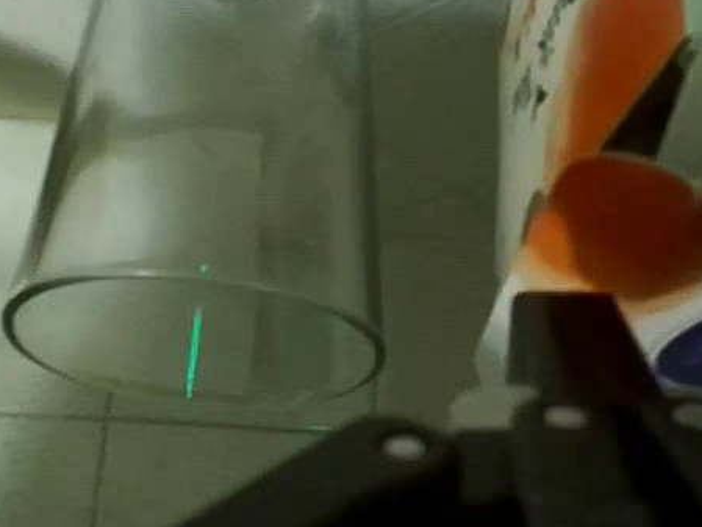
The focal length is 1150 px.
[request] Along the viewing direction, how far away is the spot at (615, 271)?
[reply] 211mm.
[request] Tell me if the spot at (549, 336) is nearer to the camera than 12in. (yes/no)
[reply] Yes.
